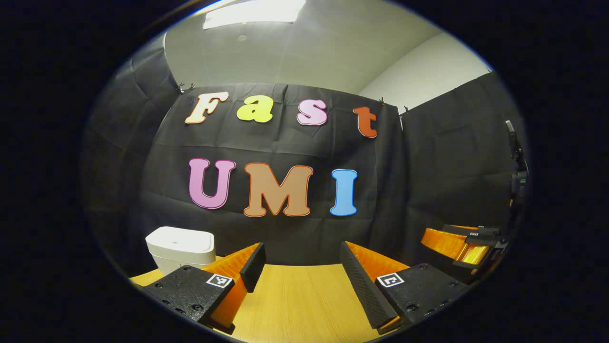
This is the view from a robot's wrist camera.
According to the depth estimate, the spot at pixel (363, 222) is 73.3 cm from the camera.
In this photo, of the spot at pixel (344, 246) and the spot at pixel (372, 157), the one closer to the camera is the spot at pixel (344, 246).
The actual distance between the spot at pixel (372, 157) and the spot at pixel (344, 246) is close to 77.0 cm.
